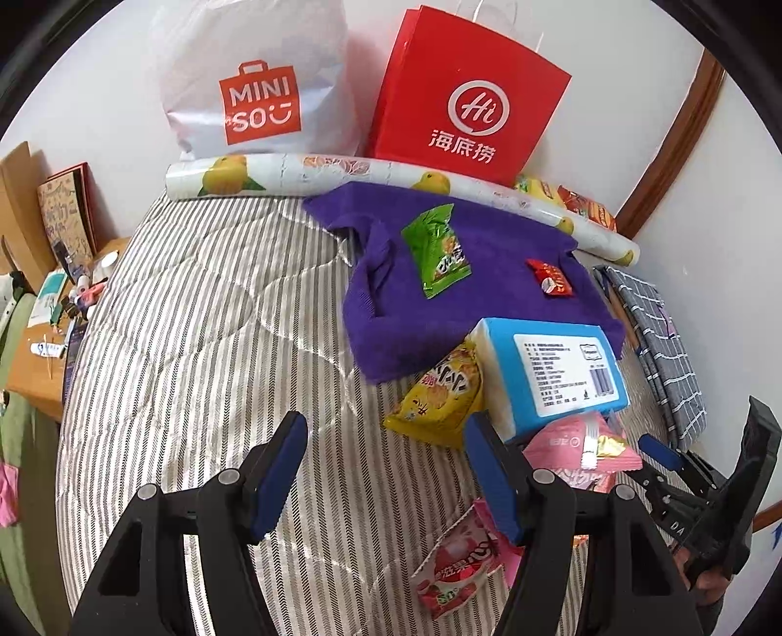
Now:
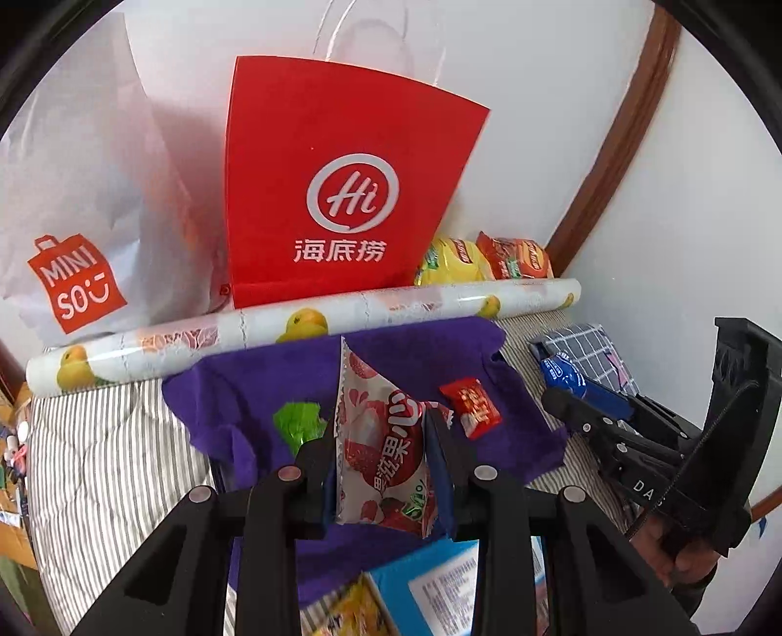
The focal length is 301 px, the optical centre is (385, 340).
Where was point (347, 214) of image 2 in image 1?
[473, 119]
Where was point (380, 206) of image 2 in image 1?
[495, 120]
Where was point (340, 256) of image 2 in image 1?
[461, 150]
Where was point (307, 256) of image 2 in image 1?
[438, 143]
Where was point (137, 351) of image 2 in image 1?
[298, 164]
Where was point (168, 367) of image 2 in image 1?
[319, 182]
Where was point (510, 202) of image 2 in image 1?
[585, 167]
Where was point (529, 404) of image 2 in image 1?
[595, 296]
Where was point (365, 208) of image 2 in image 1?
[485, 119]
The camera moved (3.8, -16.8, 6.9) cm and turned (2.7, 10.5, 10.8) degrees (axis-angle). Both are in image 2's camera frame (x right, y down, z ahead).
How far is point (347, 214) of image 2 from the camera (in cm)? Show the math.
Same point in image 1: (473, 119)
Lens distortion: too large to triangulate
Depth by eye ≈ 26.0 cm
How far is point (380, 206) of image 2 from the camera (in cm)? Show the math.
Same point in image 1: (495, 120)
Lens distortion: too large to triangulate
Depth by eye ≈ 26.5 cm
